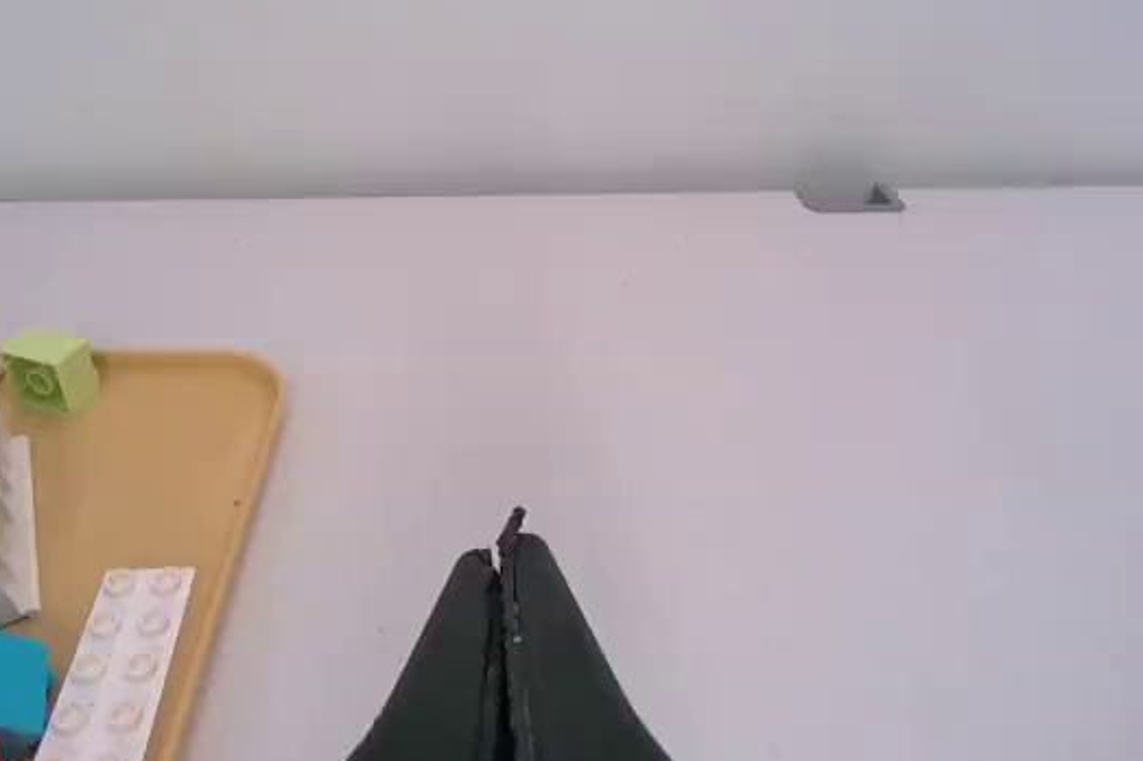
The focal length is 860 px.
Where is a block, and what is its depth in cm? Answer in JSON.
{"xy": [53, 377], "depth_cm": 37.5}
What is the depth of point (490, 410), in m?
0.391
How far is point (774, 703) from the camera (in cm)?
27.5
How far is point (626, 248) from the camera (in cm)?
51.2
